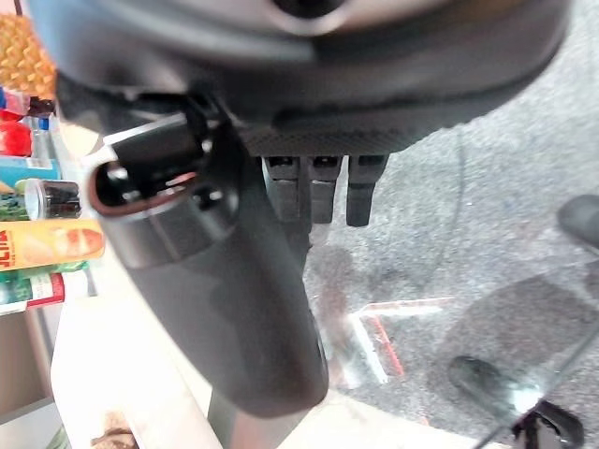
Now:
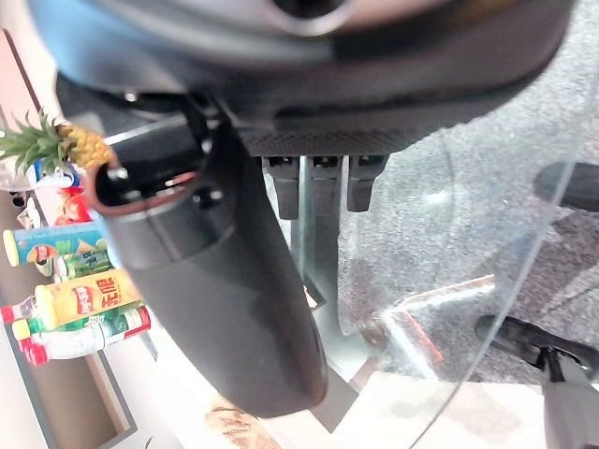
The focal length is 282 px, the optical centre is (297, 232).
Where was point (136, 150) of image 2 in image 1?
on the gripper
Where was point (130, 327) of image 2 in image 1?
[35, 297]
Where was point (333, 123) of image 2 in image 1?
on the gripper
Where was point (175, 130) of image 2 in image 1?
on the gripper
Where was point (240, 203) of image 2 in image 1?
on the gripper
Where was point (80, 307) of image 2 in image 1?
out of view
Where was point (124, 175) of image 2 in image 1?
on the gripper
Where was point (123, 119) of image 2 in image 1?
on the gripper
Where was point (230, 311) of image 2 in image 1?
moved
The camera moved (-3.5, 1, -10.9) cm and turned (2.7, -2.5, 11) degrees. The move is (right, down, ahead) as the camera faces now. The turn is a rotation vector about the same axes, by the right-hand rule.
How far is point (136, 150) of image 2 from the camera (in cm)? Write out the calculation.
Same point in image 1: it moves with the camera, so can't triangulate
Estimated depth ≈ 6.4 cm
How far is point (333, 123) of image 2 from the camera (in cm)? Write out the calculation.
Same point in image 1: it moves with the camera, so can't triangulate
Estimated depth ≈ 6.5 cm
